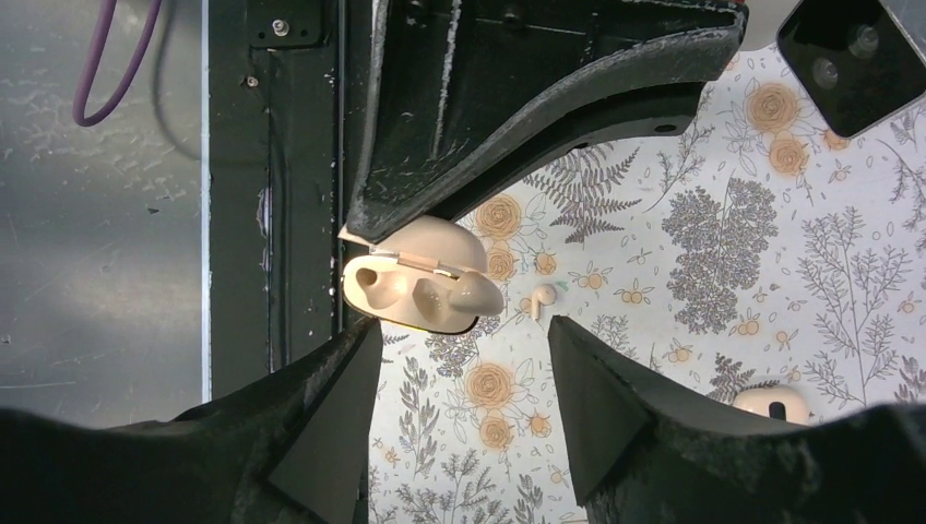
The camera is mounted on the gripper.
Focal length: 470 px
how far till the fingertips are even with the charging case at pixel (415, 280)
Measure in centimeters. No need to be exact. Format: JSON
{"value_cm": 2}

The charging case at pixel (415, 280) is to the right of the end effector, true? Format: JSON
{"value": false}

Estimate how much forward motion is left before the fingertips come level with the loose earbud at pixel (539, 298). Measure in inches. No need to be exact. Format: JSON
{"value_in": 6}

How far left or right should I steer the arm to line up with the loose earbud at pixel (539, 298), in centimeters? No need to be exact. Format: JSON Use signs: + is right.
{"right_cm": 6}

